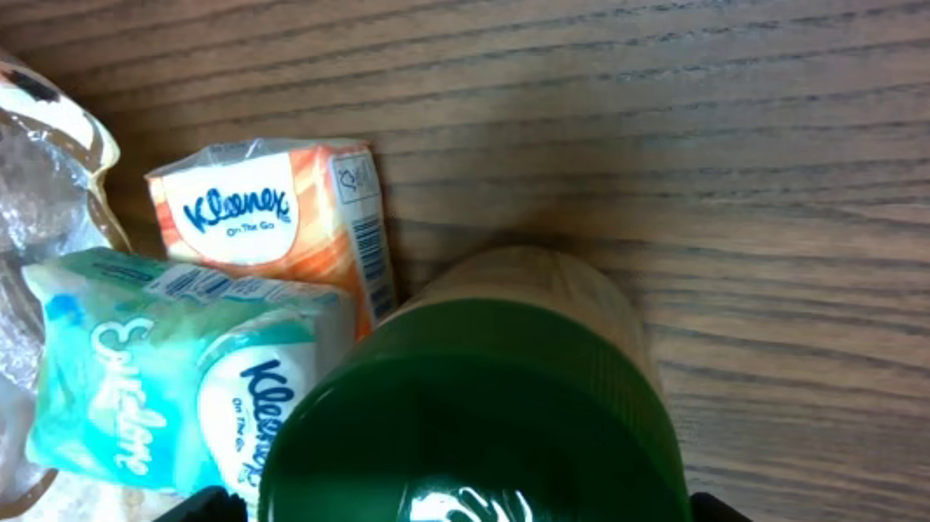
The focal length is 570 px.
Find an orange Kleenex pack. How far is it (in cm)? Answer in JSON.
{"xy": [269, 206], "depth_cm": 13.7}
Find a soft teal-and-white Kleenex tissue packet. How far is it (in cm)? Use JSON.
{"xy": [187, 357], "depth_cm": 11.3}
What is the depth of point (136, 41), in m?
0.160
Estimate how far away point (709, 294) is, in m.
0.146
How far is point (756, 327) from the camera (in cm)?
14.6
